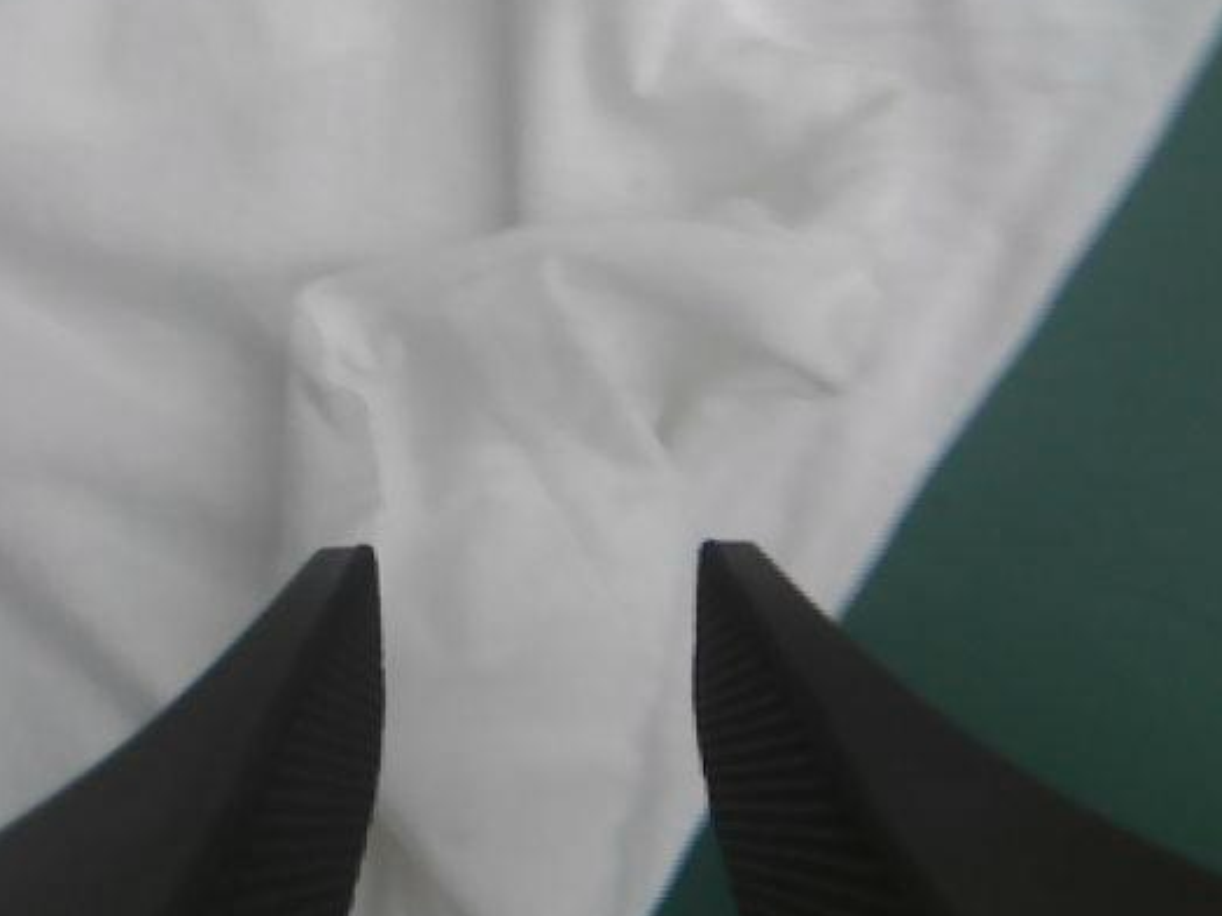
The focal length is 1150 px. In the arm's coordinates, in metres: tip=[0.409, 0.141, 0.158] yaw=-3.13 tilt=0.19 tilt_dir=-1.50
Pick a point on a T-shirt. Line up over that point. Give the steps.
T-shirt: at (538, 356)
Spot straight below the gripper: (524, 433)
Offset right in the picture ≈ 0.002 m
Offset up in the picture ≈ 0.014 m
Picture right, in the arm's axes = (cos(yaw), sin(yaw)) = (cos(-3.13), sin(-3.13)) = (-1.000, -0.012)
Picture up, in the arm's axes = (-sin(yaw), cos(yaw)) = (0.012, -1.000)
Move = offset right · picture right + offset up · picture up = 0.002 · (-1.000, -0.012) + 0.014 · (0.012, -1.000) = (-0.002, -0.014) m
New position = tip + move = (0.409, 0.141) + (-0.002, -0.014) = (0.407, 0.127) m
Length of the move = √((-0.002)² + (-0.014)²) = 0.014 m
Lined up to begin with (within 0.02 m)? 0.014 < 0.02, so yes
